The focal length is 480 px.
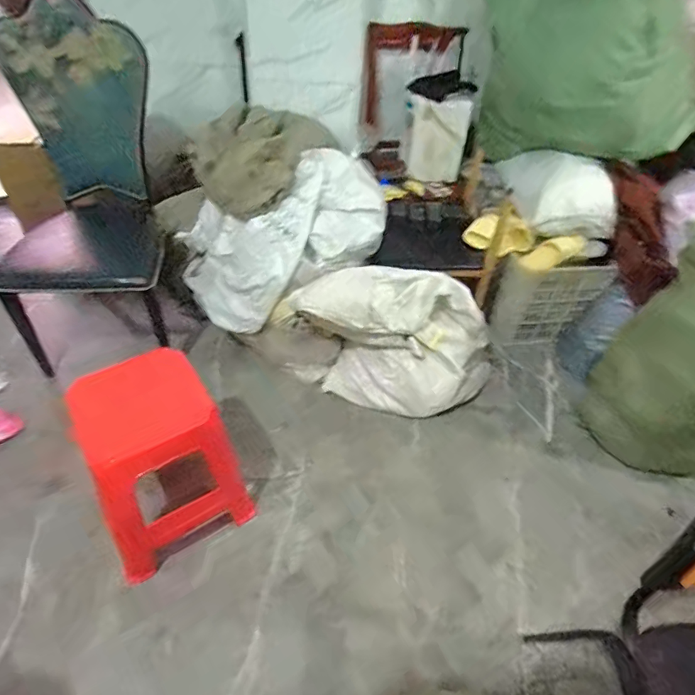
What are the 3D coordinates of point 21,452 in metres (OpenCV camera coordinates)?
(-0.957, 0.307, 1.419)

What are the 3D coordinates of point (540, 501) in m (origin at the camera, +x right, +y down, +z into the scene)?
(0.597, 0.478, 1.497)

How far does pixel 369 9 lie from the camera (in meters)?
1.87

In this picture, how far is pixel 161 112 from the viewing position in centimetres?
165.6

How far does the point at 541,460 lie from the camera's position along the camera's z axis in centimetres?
155.2

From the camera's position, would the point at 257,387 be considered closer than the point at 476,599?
No

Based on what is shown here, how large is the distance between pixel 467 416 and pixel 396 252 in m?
0.66

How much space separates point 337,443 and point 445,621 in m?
0.60

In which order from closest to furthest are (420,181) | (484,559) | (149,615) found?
(149,615)
(484,559)
(420,181)

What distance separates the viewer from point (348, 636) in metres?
1.18

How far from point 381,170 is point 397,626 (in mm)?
1579

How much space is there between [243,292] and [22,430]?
2.527 ft

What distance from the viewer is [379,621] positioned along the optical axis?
1205 millimetres

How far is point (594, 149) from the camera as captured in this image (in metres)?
1.67

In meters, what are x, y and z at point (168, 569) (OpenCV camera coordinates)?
(-0.465, 0.575, 1.252)

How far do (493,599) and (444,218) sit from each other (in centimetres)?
122.1

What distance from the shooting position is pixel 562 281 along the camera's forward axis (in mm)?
1744

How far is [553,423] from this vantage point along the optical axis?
161.0 cm

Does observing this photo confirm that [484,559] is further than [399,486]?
No

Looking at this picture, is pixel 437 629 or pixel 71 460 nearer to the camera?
pixel 437 629

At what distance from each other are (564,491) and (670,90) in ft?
4.33

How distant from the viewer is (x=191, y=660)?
1.13 metres

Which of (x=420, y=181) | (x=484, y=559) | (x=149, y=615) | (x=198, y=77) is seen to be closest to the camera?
(x=149, y=615)
